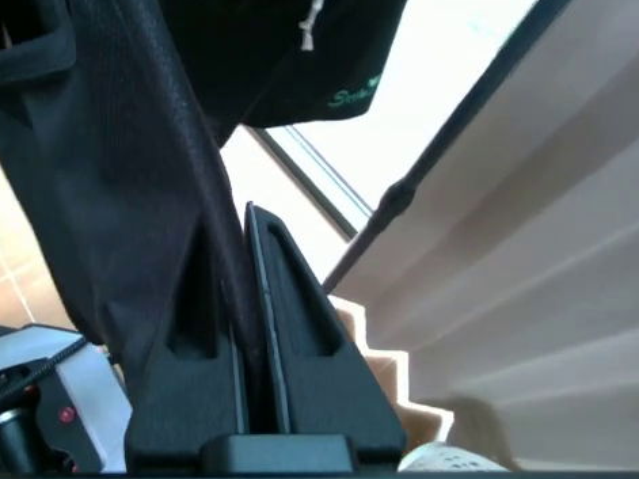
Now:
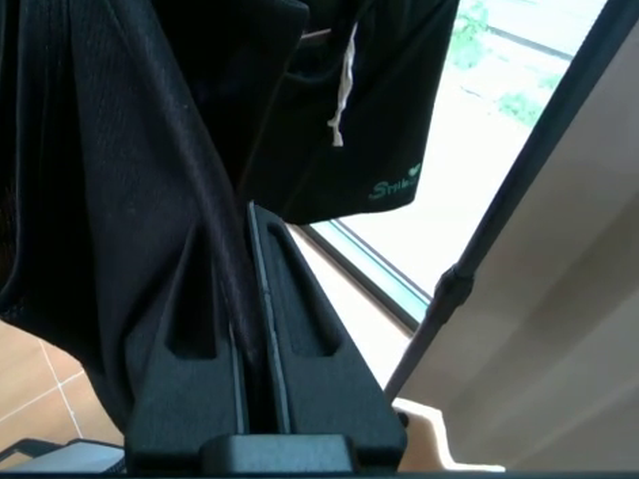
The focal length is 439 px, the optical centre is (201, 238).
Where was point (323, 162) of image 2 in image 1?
[291, 64]
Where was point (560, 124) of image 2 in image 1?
[520, 51]
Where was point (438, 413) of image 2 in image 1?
[362, 309]
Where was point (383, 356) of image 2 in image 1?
[320, 257]
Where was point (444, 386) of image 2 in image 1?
[371, 285]
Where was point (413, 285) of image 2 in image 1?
[354, 193]
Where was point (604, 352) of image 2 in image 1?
[507, 260]
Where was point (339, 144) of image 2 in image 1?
[309, 48]
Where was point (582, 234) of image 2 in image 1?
[513, 156]
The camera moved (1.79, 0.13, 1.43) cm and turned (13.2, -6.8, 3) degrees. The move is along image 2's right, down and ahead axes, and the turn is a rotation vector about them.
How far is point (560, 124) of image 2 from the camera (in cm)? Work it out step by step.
In image 1: (520, 51)
Lens distortion: too large to triangulate
Estimated depth: about 31.2 cm
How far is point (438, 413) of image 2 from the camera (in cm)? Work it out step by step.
In image 1: (362, 309)
Lens distortion: small
Corrected for the turn = (362, 309) rotated by (-13.2, 6.8, -3) degrees = (445, 415)
Shift in x = 445 - 438 = 7 px, too small to triangulate
Estimated depth: about 111.5 cm
